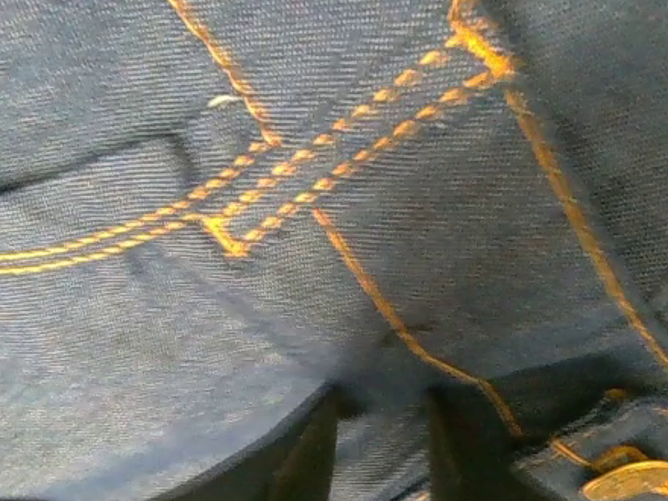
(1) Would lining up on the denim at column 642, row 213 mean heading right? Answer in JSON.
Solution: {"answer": true}
